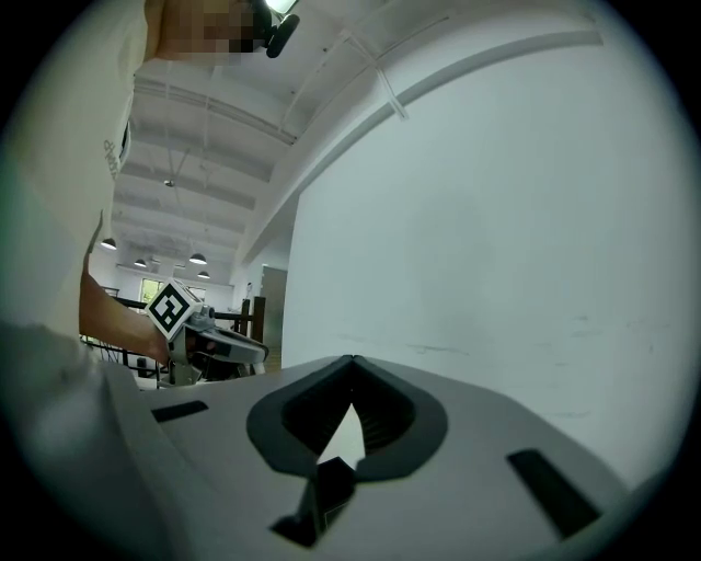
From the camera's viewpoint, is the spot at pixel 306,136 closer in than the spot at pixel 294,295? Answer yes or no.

No

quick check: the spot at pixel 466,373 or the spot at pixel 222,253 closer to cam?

The spot at pixel 466,373

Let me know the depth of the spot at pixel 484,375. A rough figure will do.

277 mm

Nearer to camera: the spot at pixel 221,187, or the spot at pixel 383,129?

The spot at pixel 383,129

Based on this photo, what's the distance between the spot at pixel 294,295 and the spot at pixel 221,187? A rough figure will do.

3996 mm

